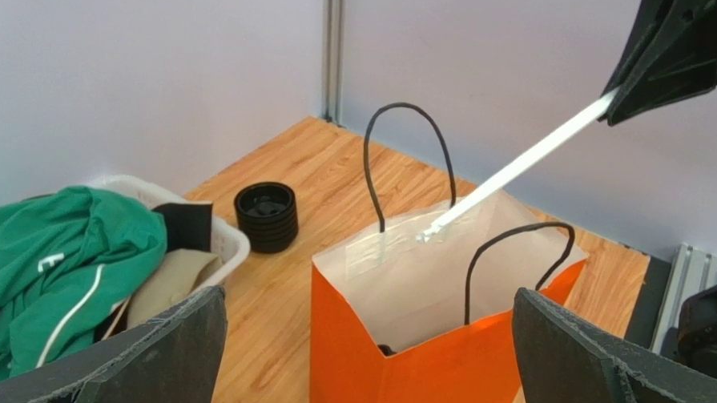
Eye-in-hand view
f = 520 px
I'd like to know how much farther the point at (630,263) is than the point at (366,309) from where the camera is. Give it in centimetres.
30.9 cm farther.
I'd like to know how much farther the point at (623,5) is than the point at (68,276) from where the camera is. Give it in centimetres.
23.8 cm farther.
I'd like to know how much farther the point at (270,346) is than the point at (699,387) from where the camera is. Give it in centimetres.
58.3 cm farther.
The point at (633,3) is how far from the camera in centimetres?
That's 75.0 cm.
